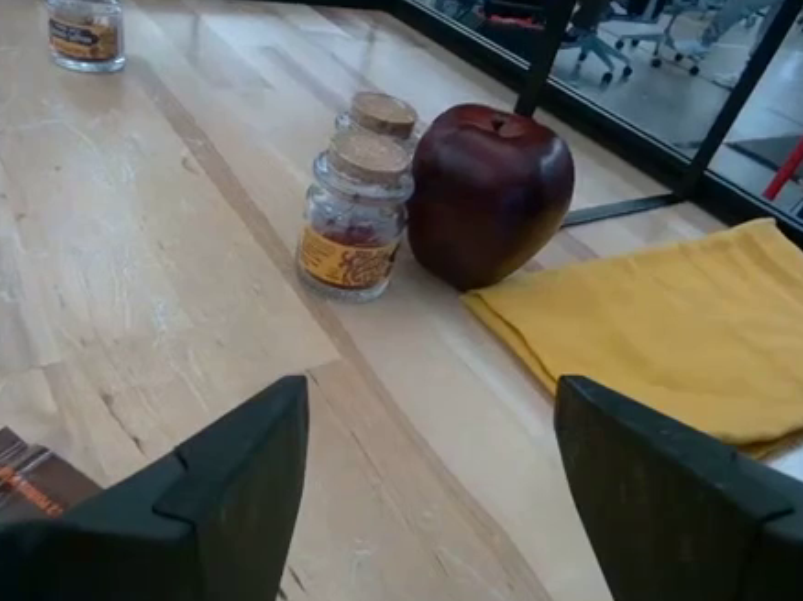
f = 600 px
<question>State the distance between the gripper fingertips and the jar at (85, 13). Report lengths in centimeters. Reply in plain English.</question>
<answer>The separation between the fingertips and the jar at (85, 13) measures 34.9 cm.</answer>
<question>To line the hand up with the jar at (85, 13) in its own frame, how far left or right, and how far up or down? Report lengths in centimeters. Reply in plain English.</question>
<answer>The in-plane displacement from the gripper axis to the jar at (85, 13) amounts to 18.4 cm to the left and 9.2 cm up.</answer>
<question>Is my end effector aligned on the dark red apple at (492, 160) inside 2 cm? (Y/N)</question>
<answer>N</answer>
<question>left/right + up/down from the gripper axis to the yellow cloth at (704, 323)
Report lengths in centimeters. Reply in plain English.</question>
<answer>In the gripper's own frame, pointing the fingers straight at the yellow cloth at (704, 323) calls for a shift of 14.3 cm to the right and 5.3 cm down.</answer>
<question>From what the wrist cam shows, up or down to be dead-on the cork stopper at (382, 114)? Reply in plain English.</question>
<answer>For the fingers to point right at the cork stopper at (382, 114), the wrist-cam view says move up.</answer>
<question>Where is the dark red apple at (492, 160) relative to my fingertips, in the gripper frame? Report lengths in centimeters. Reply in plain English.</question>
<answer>The hand-frame displacement from the fingertips to the dark red apple at (492, 160) is 3.0 cm to the right, 2.7 cm up and 13.4 cm forward.</answer>
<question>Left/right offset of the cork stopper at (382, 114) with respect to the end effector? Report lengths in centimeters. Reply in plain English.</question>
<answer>The lateral shift required before the jaws line up with the cork stopper at (382, 114) is 1.2 cm to the left.</answer>
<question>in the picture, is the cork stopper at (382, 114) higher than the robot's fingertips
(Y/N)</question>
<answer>Y.</answer>
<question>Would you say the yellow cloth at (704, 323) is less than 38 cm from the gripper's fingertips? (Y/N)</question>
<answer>Y</answer>
